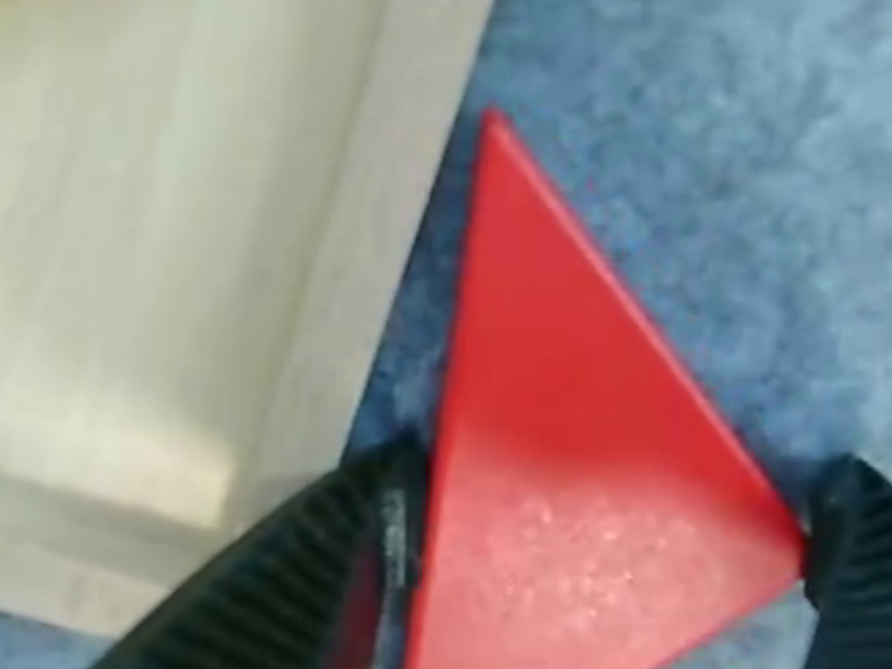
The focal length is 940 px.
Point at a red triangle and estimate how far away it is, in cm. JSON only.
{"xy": [608, 528], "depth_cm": 11.1}
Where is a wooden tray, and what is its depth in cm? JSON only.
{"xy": [119, 196], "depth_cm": 10.6}
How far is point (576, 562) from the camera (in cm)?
11.3
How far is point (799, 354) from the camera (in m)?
0.113
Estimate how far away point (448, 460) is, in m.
0.109
